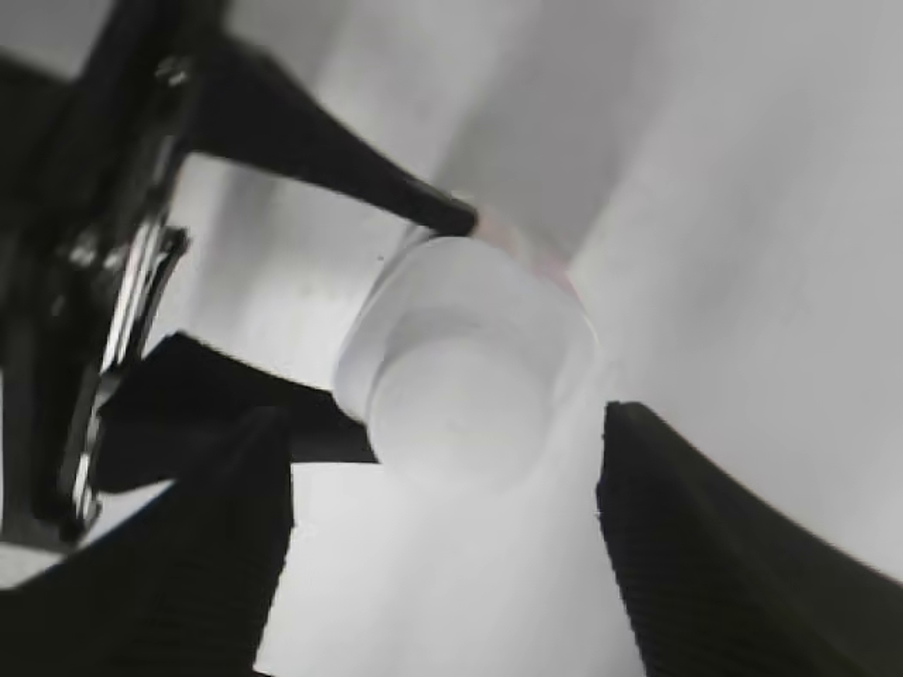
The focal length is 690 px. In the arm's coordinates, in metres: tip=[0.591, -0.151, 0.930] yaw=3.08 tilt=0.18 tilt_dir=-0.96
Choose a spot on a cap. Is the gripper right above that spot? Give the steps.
Cap: at (460, 394)
Going straight down, the gripper lands at: (458, 403)
Offset right in the picture: about 0.000 m
Offset up in the picture: about 0.002 m
Picture right, in the arm's axes = (cos(yaw), sin(yaw)) = (cos(3.08), sin(3.08)) = (-0.998, 0.062)
Picture up, in the arm's axes = (-sin(yaw), cos(yaw)) = (-0.062, -0.998)
Move = offset right * picture right + offset up * picture up = 0.000 * (-0.998, 0.062) + 0.002 * (-0.062, -0.998) = (0.000, -0.002) m
Goal = tip + move = (0.591, -0.151) + (0.000, -0.002) = (0.591, -0.153) m
Length of the move = sqrt(0.000^2 + (-0.002)^2) = 0.002 m
Lined up (within 0.02 m)? 0.002 < 0.02, so yes
